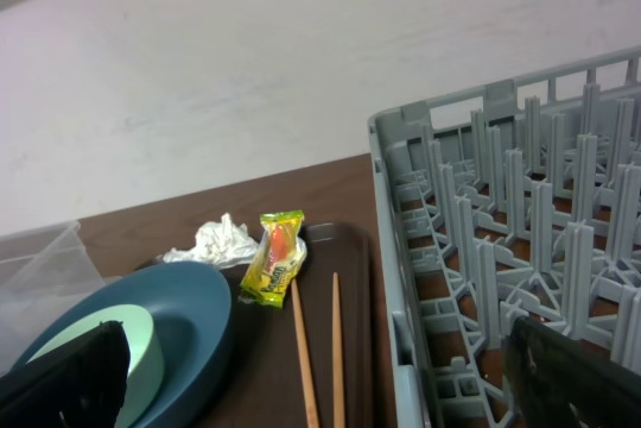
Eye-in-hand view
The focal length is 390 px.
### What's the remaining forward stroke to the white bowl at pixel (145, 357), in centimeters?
I'd say 14.5 cm.

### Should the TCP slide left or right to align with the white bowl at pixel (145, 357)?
Left, that's it.

